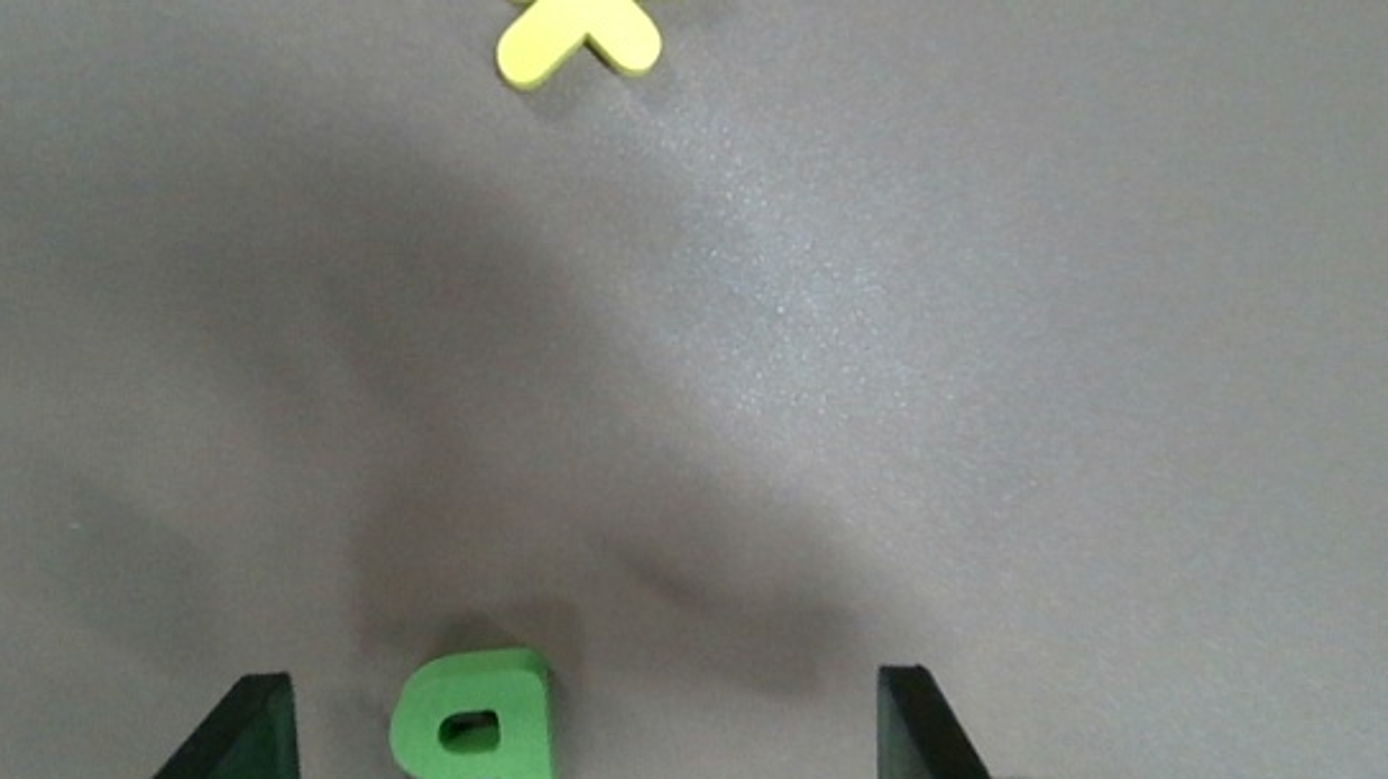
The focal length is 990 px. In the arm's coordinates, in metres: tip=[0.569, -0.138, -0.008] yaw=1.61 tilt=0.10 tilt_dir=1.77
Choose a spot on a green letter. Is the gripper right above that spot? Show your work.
Green letter: at (471, 731)
Where the gripper would land: (589, 688)
Offset right in the image ≈ -0.019 m
Offset up in the image ≈ -0.003 m
Image right, in the arm's axes = (cos(yaw), sin(yaw)) = (cos(1.61), sin(1.61)) = (-0.039, 0.999)
Image up, in the arm's axes = (-sin(yaw), cos(yaw)) = (-0.999, -0.039)
Move = offset right × image right + offset up × image up = -0.019 × (-0.039, 0.999) + (-0.003) × (-0.999, -0.039) = (0.004, -0.019) m
Target = tip + move = (0.569, -0.138) + (0.004, -0.019) = (0.573, -0.157) m
Distance to move = √(0.004² + (-0.019)²) = 0.019 m
Lined up (within 0.02 m)? 0.019 < 0.02, so yes
